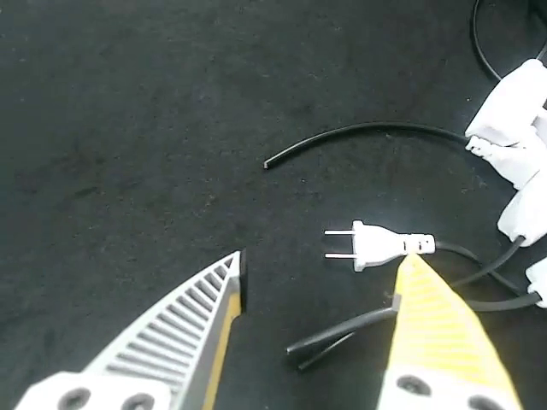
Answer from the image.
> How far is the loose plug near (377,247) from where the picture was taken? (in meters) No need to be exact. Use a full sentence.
In this image, the depth of the loose plug near (377,247) is roughly 0.19 meters.
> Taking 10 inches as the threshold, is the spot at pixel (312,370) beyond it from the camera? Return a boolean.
false
